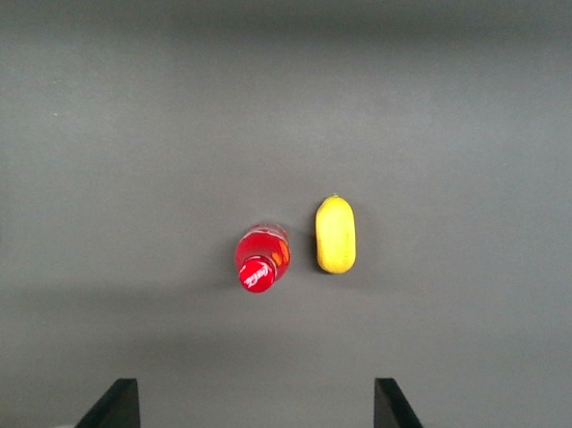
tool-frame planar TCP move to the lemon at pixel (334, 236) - 7 centimeters right, then 3 centimeters up
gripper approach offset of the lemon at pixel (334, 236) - 29 centimeters
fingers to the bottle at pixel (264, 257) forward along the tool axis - 17 centimeters
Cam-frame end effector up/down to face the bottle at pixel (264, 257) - Up
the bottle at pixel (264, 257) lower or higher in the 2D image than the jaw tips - Higher
